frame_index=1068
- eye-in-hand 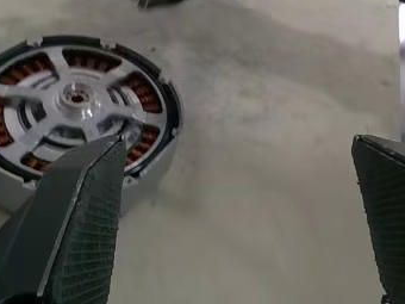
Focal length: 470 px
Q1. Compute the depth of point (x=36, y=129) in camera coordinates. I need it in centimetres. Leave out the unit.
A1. 16.1

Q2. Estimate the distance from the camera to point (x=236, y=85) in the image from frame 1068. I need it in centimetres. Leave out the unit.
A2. 26.4

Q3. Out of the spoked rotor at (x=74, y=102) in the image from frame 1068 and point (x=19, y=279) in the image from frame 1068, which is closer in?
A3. point (x=19, y=279) in the image from frame 1068

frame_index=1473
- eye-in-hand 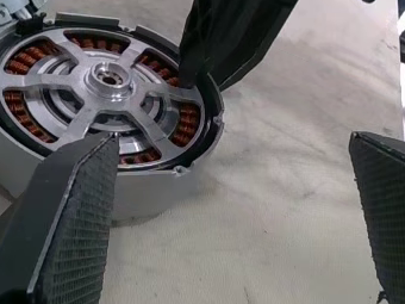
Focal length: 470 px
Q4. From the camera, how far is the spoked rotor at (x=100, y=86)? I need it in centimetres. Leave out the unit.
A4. 16.9

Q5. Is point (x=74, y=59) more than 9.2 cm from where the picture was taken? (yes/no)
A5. yes

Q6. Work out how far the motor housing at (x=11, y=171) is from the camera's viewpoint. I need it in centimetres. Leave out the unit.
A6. 15.3

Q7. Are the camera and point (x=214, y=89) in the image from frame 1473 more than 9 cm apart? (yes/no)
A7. yes

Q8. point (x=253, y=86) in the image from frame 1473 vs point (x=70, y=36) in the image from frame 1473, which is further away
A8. point (x=253, y=86) in the image from frame 1473

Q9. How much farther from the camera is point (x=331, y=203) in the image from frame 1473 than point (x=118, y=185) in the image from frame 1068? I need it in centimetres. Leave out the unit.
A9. 12.3

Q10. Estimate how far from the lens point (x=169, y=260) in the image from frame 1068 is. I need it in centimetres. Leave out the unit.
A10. 18.5

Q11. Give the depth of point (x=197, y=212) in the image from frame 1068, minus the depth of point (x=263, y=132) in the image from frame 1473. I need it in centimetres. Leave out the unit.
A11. -4.3

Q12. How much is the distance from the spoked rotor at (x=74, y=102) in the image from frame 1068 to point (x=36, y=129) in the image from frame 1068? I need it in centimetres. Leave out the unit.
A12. 1.8

